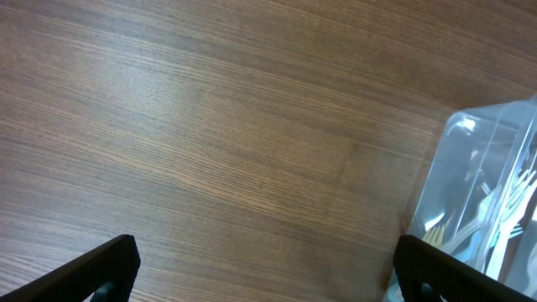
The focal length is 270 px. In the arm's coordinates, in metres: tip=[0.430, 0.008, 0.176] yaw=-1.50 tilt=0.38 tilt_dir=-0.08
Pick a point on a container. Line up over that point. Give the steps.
Container: at (485, 154)
Where the gripper would land: (256, 170)
Error right in the picture ≈ 0.251 m
Error up in the picture ≈ 0.017 m
Picture right, in the arm's axes = (cos(yaw), sin(yaw)) = (cos(-1.50), sin(-1.50)) = (0.071, -0.997)
Picture up, in the arm's axes = (-sin(yaw), cos(yaw)) = (0.997, 0.071)
Move = error right × picture right + error up × picture up = 0.251 × (0.071, -0.997) + 0.017 × (0.997, 0.071) = (0.035, -0.249) m
Goal = tip + move = (0.430, 0.008) + (0.035, -0.249) = (0.465, -0.241) m
Distance to move = √(0.035² + (-0.249)²) = 0.251 m
Lined up before moving (within 0.02 m)? 0.251 ≥ 0.02, so no
